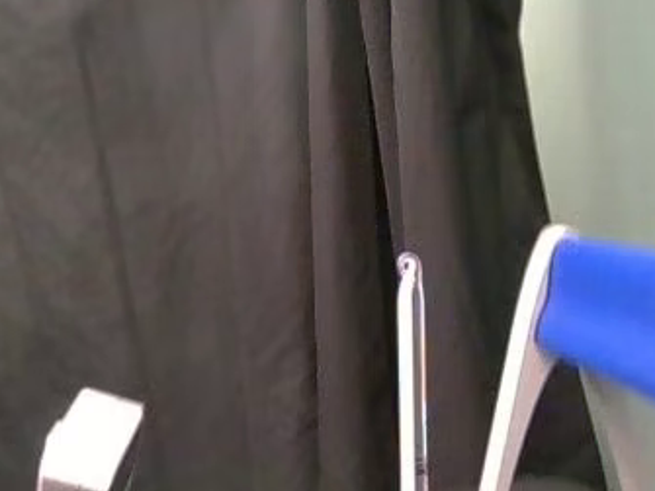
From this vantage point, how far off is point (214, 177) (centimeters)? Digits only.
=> 119.7
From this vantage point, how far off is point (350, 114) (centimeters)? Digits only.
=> 103.9
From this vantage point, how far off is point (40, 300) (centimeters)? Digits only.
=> 127.1
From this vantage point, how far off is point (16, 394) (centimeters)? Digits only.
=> 129.7
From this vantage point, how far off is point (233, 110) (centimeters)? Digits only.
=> 117.3
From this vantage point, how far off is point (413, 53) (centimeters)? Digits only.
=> 89.5
